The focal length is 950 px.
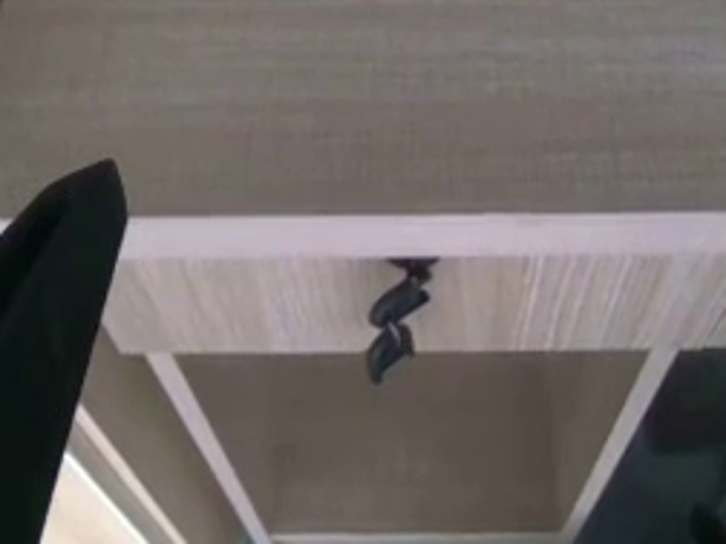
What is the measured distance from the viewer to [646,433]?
3.114 ft

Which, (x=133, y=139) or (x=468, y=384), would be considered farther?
(x=468, y=384)

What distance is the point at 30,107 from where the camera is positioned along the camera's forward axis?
0.348 metres

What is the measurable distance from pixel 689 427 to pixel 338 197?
729mm

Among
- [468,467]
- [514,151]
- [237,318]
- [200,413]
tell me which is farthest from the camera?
[468,467]

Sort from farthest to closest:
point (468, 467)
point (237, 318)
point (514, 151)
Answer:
point (468, 467) > point (237, 318) > point (514, 151)

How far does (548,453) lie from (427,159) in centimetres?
56.6

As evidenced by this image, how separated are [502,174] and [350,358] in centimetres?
57.1

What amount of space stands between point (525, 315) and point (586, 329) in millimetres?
33

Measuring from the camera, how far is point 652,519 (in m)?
0.909

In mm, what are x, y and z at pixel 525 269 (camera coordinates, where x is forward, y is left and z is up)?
(378, -64, 1)

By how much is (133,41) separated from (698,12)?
0.715 feet

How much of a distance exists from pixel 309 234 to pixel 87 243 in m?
0.210

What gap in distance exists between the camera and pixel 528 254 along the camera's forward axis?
36.9 centimetres

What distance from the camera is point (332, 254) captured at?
1.099ft

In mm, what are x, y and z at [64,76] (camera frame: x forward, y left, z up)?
(355, 111, 72)

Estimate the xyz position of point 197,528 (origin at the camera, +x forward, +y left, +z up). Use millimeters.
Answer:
(720, 123, -190)

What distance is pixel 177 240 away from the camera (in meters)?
0.330

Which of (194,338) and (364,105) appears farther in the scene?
(194,338)

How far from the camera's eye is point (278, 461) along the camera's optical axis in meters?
0.838

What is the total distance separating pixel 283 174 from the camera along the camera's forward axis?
1.081 feet

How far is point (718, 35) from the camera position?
358 mm
